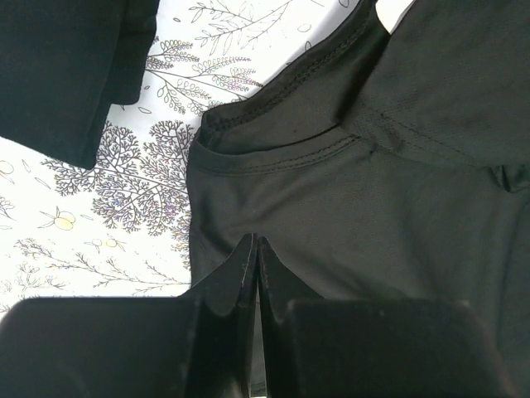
Compared with the fingertips, the black cloth at (378, 159) sits off to the side by 71 mm right.
The black cloth at (378, 159) lies ahead of the gripper tips, along the gripper axis, by 59 mm.
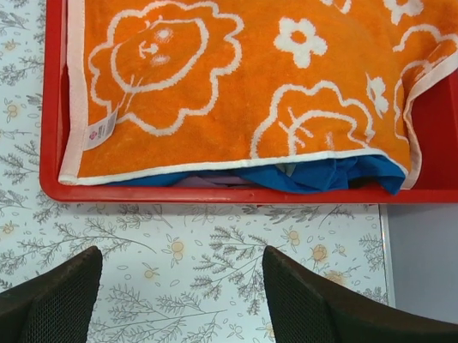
Compared with the fingertips, the orange flowered cloth at (220, 85) sits off to the side by 32 mm right.
The orange flowered cloth at (220, 85) lies ahead of the gripper tips, along the gripper axis, by 188 mm.
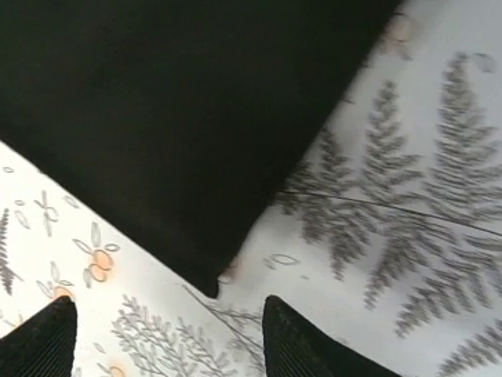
The black cloth at (162, 51) lies ahead of the gripper tips, along the gripper axis, by 75 mm.
